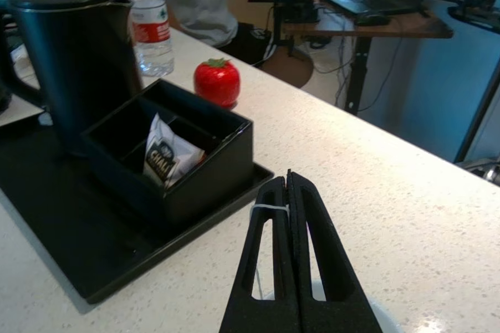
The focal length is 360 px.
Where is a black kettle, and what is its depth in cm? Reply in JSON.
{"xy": [75, 35], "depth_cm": 39.2}
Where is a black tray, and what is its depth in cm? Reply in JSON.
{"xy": [104, 245], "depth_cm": 36.8}
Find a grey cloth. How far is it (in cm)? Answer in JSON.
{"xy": [208, 21], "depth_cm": 120.4}
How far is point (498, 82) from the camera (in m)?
1.35
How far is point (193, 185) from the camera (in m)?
0.35
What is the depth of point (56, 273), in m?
0.35
